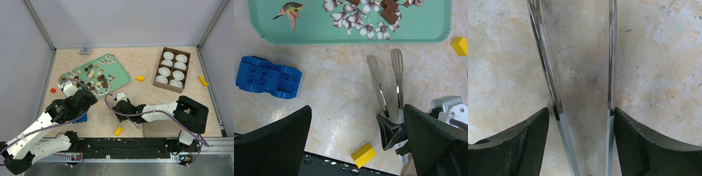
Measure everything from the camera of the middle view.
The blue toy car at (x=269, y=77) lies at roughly 25cm from the camera.
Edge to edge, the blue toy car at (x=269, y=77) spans 5cm.
